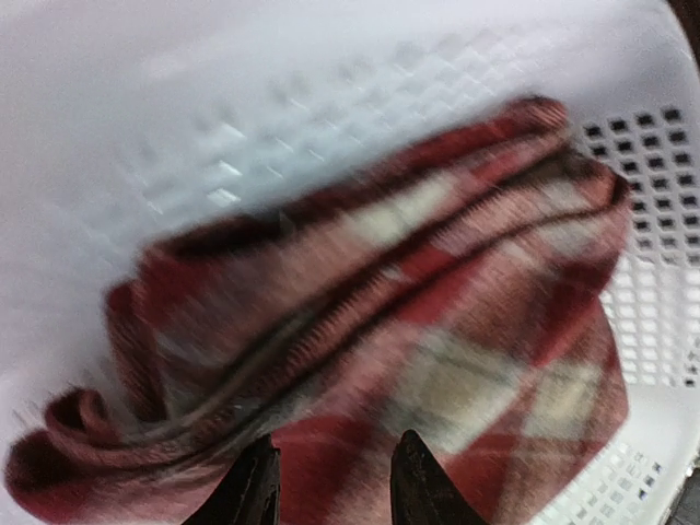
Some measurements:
The straight-line distance between the spot at (547,439) and the cloth at (416,296) is 120 millimeters.
The straight-line distance between the spot at (403,218) and the spot at (464,316) is 46 millimeters.
The straight-line distance between the spot at (354,288) and the spot at (325,406) is 40 millimeters.
